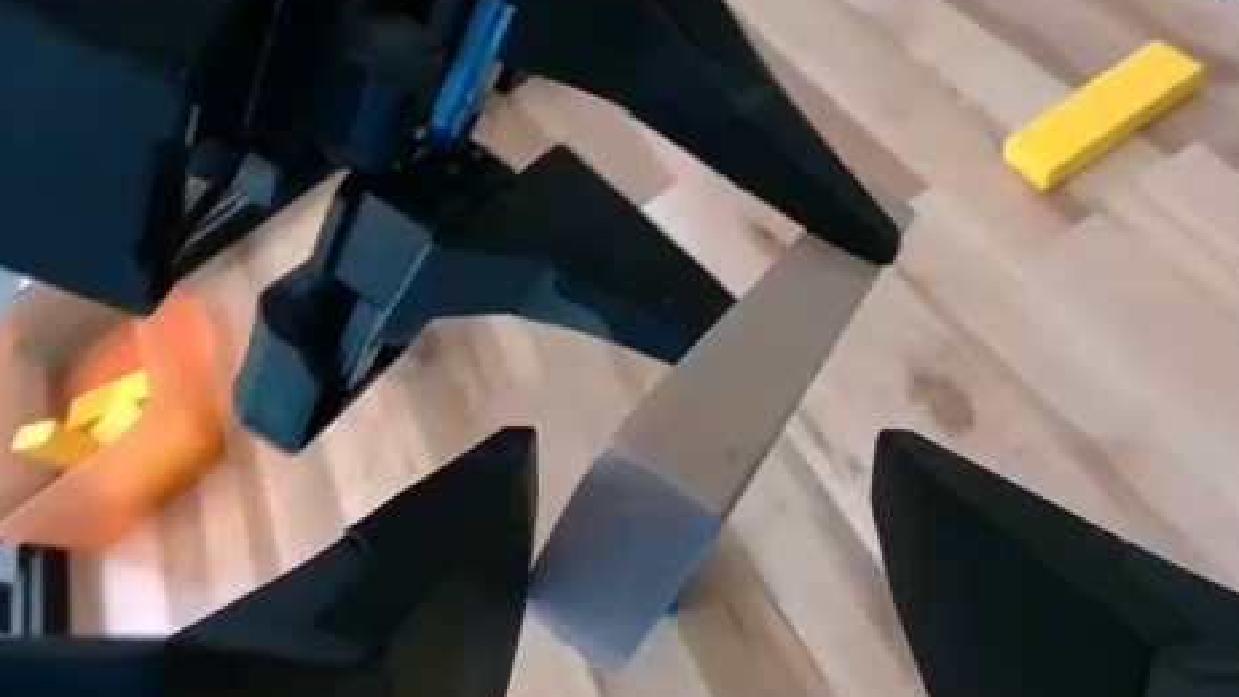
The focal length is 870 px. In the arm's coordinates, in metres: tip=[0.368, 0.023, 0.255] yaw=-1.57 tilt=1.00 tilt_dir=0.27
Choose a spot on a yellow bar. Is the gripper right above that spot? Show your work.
Yellow bar: at (1151, 81)
Going straight down, the gripper lands at: (721, 472)
Offset right in the image: about 0.146 m
Offset up in the image: about 0.279 m
Image right, in the arm's axes = (cos(yaw), sin(yaw)) = (cos(-1.57), sin(-1.57)) = (0.001, -1.000)
Image up, in the arm's axes = (-sin(yaw), cos(yaw)) = (1.000, 0.001)
Move = offset right * image right + offset up * image up = 0.146 * (0.001, -1.000) + 0.279 * (1.000, 0.001) = (0.279, -0.146) m
New position = tip + move = (0.368, 0.023) + (0.279, -0.146) = (0.647, -0.123) m
Distance to move = sqrt(0.279^2 + (-0.146)^2) = 0.315 m
Lined up (within 0.02 m)? 0.315 >= 0.02, so no
